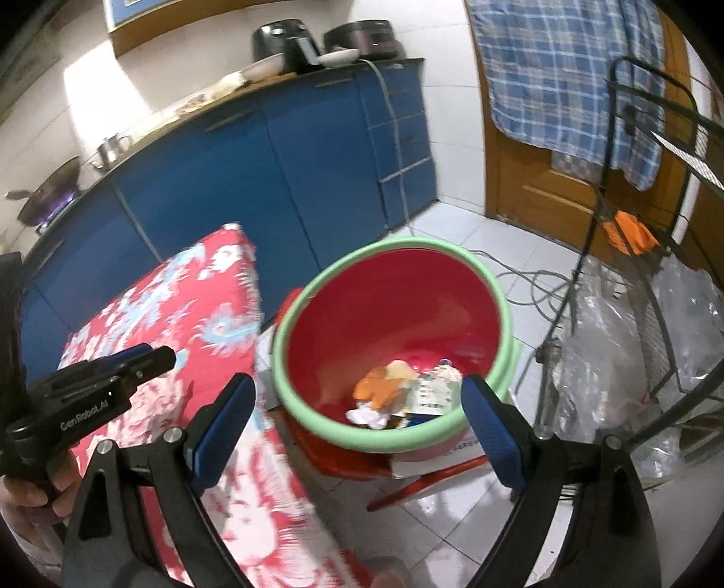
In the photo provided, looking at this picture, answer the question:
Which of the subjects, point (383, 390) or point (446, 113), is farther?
point (446, 113)

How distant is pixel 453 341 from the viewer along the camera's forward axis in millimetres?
420

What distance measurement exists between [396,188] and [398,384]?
3.277 ft

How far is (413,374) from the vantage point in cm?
46.5

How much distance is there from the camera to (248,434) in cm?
18.1

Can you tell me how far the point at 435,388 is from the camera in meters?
0.381

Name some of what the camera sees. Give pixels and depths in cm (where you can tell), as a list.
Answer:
- wooden door (543, 190): 90.6 cm
- printed wrapper (430, 394): 37.4 cm
- crumpled white paper (367, 416): 36.7 cm
- blue plaid cloth (566, 68)
- black wire rack (653, 268)

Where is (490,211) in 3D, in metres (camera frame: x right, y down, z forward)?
(0.625, -0.424, 1.182)

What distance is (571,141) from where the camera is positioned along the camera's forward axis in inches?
25.71

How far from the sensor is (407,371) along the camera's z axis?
18.45 inches

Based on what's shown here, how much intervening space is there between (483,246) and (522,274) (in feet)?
0.724

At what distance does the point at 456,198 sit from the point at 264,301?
3.436 ft

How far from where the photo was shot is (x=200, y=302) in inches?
12.45

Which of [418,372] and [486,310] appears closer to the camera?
[486,310]

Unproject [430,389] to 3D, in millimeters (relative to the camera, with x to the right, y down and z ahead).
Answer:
(102, 130, 381)

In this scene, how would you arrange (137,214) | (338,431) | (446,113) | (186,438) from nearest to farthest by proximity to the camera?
(186,438) < (338,431) < (137,214) < (446,113)

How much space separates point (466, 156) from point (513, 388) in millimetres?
1005

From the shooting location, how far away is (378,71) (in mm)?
761
